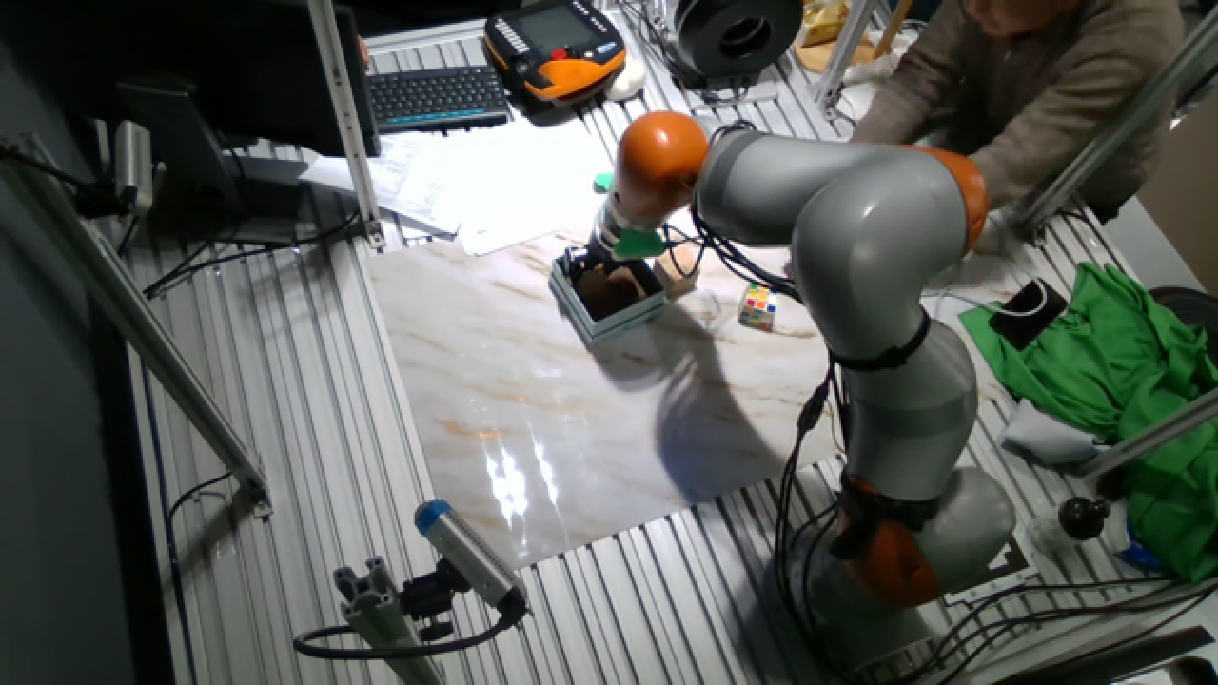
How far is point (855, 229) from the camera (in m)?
0.804
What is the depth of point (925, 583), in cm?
95.4
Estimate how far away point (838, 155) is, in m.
0.937
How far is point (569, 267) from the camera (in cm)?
142.0
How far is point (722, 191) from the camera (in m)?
0.991
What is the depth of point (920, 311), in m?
0.857
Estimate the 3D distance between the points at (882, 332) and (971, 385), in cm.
14.3
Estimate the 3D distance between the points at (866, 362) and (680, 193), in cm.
38.5
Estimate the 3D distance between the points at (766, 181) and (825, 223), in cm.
15.1
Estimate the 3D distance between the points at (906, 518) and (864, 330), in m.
0.232
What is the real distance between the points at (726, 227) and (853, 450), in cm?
29.3
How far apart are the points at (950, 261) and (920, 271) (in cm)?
4.8
